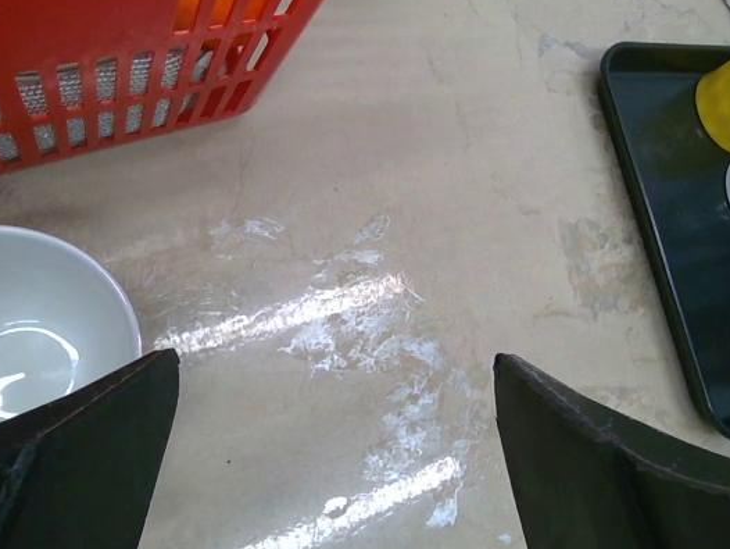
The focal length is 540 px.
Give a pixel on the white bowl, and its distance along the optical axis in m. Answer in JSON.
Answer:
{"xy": [9, 313], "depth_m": 0.271}

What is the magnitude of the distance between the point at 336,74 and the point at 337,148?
5.7 centimetres

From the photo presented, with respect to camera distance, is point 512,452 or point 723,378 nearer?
point 512,452

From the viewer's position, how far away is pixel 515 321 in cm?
39.0

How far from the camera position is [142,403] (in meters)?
0.122

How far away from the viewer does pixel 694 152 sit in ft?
1.653

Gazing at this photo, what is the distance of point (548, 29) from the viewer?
1.547 feet

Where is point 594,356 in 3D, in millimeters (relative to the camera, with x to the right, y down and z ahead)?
(174, 62, 408)

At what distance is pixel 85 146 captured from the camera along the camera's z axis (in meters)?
0.295

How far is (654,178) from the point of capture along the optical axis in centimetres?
47.4

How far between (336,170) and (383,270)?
75mm

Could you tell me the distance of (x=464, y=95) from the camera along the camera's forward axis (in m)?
0.421

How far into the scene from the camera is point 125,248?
307 mm

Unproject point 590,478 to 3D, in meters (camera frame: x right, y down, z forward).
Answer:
(0.037, 0.033, 0.088)

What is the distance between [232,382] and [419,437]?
0.123 m

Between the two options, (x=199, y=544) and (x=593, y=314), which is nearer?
(x=199, y=544)

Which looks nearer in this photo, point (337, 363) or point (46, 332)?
point (46, 332)

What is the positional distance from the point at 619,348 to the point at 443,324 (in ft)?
0.508
